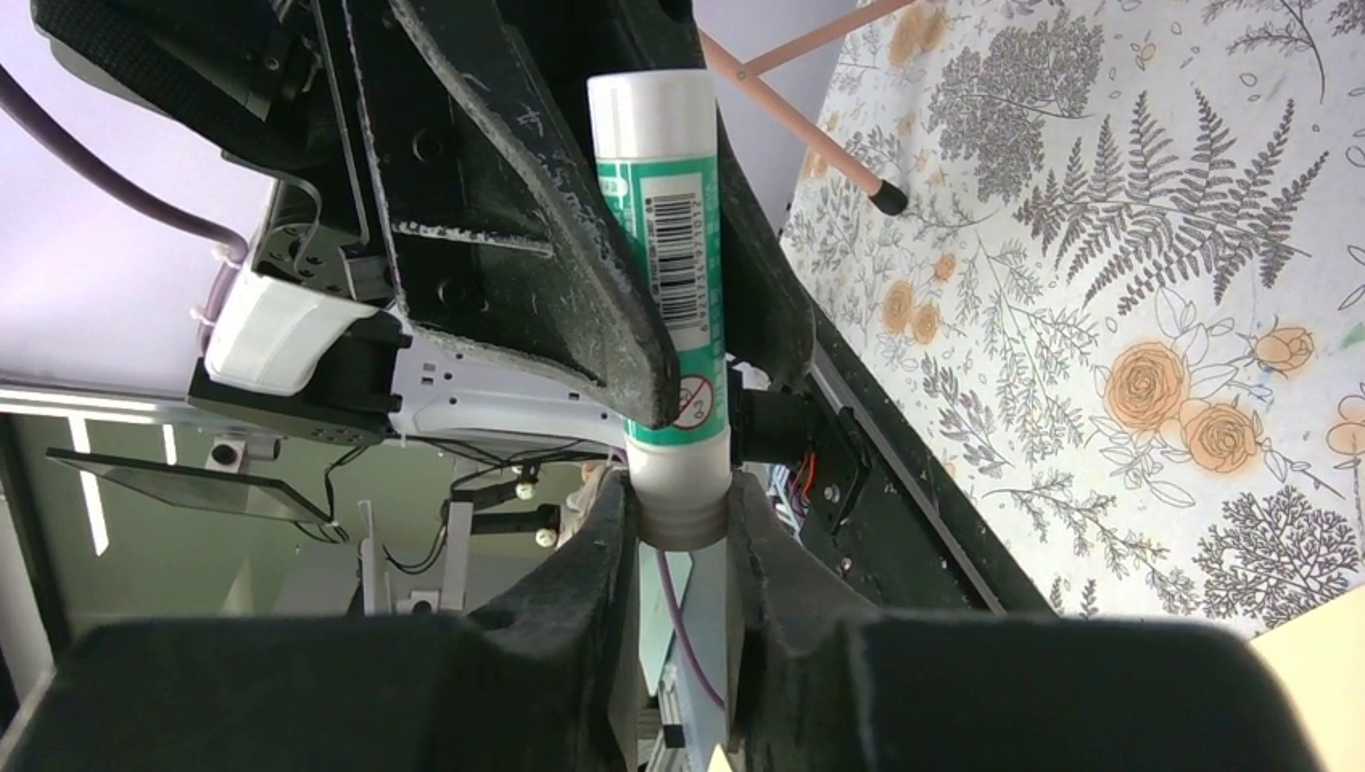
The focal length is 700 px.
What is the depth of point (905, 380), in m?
0.49
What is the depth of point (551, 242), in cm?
11.5
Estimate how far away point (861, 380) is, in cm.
55.1
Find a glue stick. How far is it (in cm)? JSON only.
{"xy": [651, 108], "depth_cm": 10.0}
